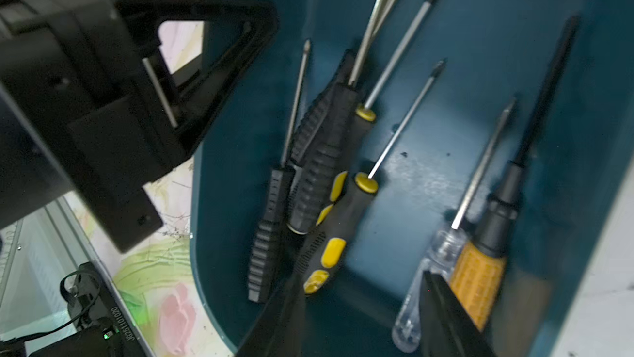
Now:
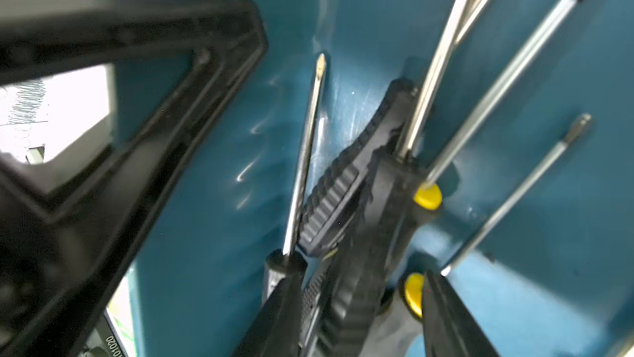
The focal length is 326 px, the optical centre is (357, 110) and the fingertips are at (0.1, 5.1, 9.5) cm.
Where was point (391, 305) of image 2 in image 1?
[347, 187]
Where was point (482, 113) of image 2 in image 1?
[392, 63]
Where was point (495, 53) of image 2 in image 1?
[397, 34]
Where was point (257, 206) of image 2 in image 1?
[267, 135]
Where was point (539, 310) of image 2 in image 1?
[430, 182]
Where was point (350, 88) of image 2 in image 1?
[320, 60]
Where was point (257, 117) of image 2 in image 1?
[270, 74]
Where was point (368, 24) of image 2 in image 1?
[329, 21]
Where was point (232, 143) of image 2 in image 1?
[256, 86]
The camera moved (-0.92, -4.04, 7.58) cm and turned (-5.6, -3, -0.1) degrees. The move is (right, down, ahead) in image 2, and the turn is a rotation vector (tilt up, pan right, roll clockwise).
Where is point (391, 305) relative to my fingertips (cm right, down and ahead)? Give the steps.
Same point in image 1: (347, 187)
Lens distortion: small
With the camera's turn undone = (347, 187) rotated by (5.6, 3, 0.1) degrees = (364, 154)
Disparity in y = 154 - 305 = -151 px
Pixels from centre = 154 - 110 = 44 px
Depth = (focal length * move down - pixels from centre * move ahead) / disparity = (326 * (-4.04) - 44 * 7.58) / (-151) = (-1317.04 - 333.52) / (-151) = -1650.56 / (-151) = 10.9 cm
Right of the camera ~ 1.2 cm
Down from the camera ~ 6.1 cm
Offset = (right, down, depth) - fingertips = (1.2, 6.1, 10.9) - (0.1, 5.1, 9.5) = (1.1, 1.0, 1.4) cm
Between the fingers? maybe
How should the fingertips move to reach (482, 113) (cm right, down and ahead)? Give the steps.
Same point in image 1: (392, 63)
Lens distortion: small
With the camera's turn undone = (392, 63) rotated by (5.6, 3, 0.1) degrees = (410, 30)
Disparity in y = 30 - 113 = -83 px
Pixels from centre = 30 - 110 = -80 px
Depth = (focal length * move down - pixels from centre * move ahead) / disparity = (326 * (-4.04) - (-80) * 7.58) / (-83) = (-1317.04 - (-606.4)) / (-83) = -710.64 / (-83) = 8.6 cm
Right of the camera = (x - centre x) * depth / focal length = (482 - 357) * 8.6 / 326 = 3.3 cm
Down from the camera = (y - centre y) * depth / focal length = (113 - 110) * 8.6 / 326 = 0.1 cm
Offset = (right, down, depth) - fingertips = (3.3, 0.1, 8.6) - (0.1, 5.1, 9.5) = (3.2, -5.0, -0.9) cm
Between the fingers? no
